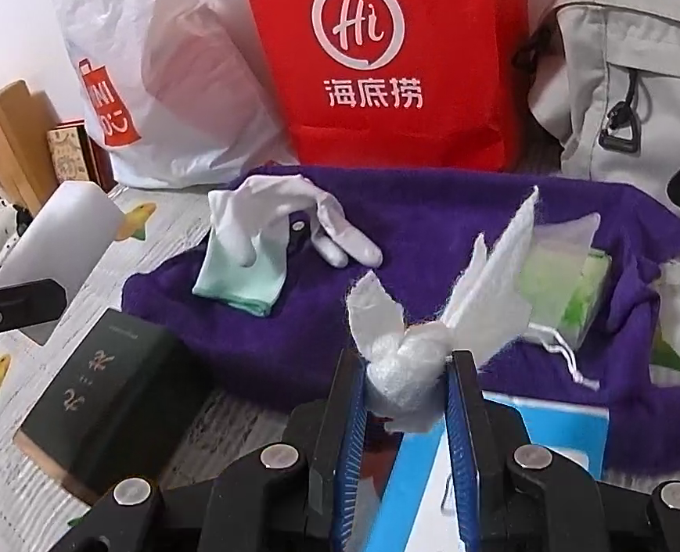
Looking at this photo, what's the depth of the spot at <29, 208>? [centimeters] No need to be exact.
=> 96
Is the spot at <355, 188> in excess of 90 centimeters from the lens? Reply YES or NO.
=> NO
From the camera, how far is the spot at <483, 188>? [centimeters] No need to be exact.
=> 36
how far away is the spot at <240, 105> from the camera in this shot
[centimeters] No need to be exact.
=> 47
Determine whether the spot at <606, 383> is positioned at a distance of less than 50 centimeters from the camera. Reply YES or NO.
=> YES
